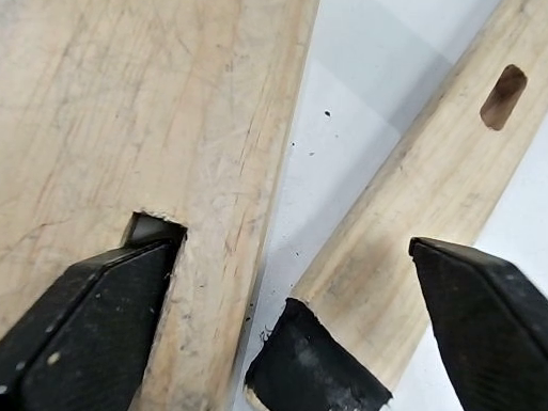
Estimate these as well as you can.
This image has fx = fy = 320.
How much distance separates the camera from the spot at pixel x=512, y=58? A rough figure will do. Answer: Close to 12 centimetres.
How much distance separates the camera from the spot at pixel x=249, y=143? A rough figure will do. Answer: Close to 10 centimetres.
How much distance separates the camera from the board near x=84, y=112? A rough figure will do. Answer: Close to 10 centimetres.
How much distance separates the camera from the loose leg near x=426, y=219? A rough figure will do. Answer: Close to 11 centimetres.
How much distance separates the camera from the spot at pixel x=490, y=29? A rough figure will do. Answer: Close to 12 centimetres.
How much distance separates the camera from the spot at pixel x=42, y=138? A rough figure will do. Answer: Close to 10 centimetres.
